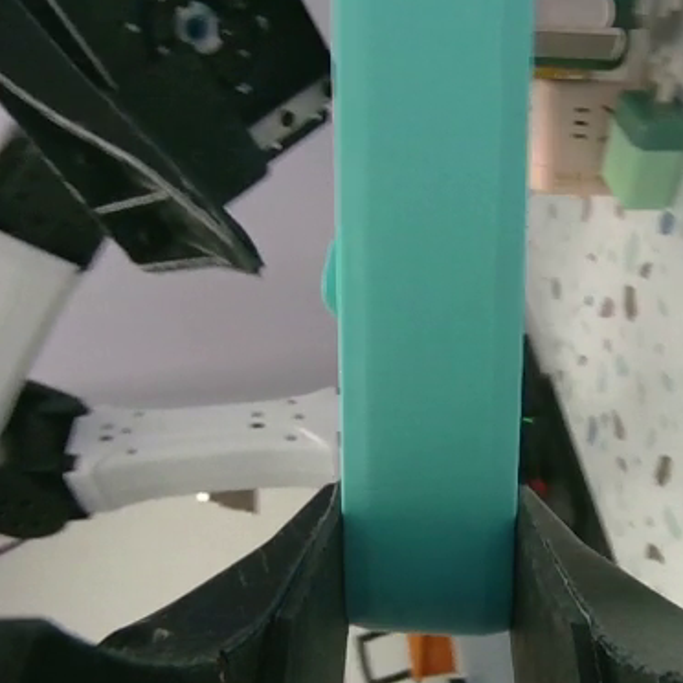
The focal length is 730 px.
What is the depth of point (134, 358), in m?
0.811
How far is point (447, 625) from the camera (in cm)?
12.1
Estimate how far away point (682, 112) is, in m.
0.334
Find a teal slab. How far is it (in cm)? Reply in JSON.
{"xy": [432, 39], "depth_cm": 10.5}
